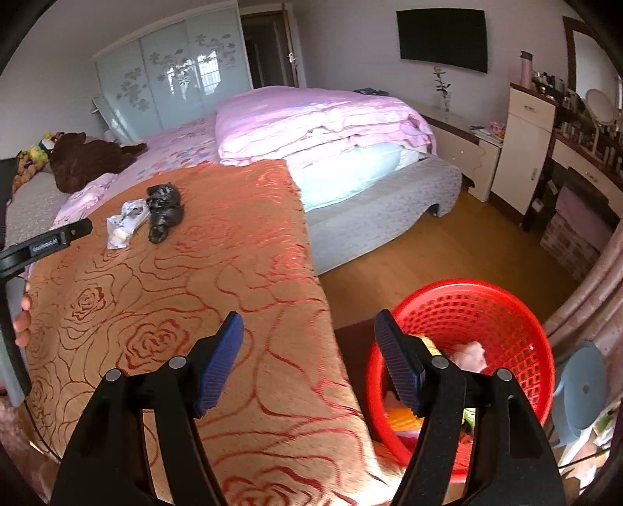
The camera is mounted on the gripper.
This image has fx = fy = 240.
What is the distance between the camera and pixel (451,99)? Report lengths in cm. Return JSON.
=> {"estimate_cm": 133.0}
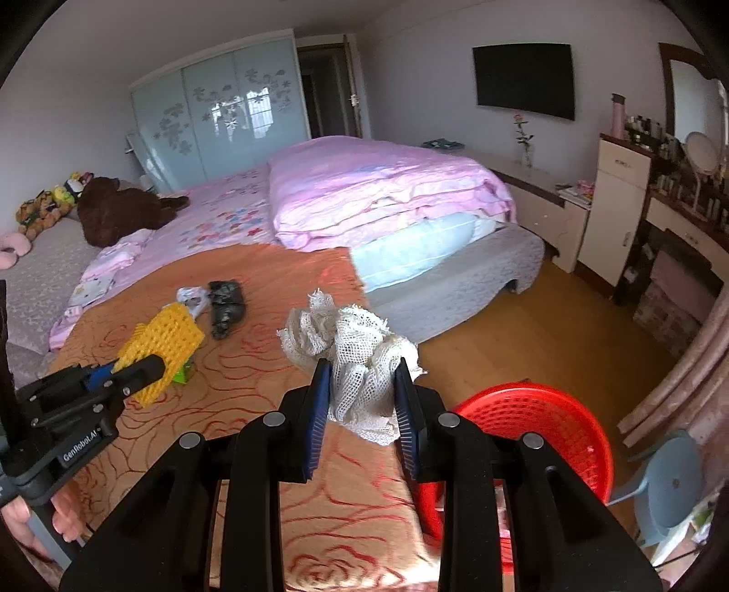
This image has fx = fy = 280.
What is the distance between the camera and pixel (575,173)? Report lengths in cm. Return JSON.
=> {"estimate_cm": 123.1}
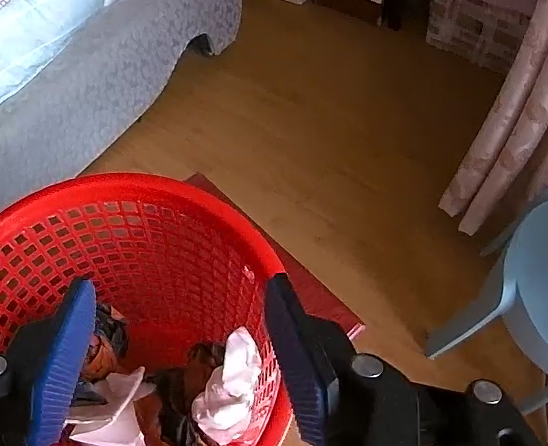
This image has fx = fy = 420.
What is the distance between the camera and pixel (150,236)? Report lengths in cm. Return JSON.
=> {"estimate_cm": 25.4}
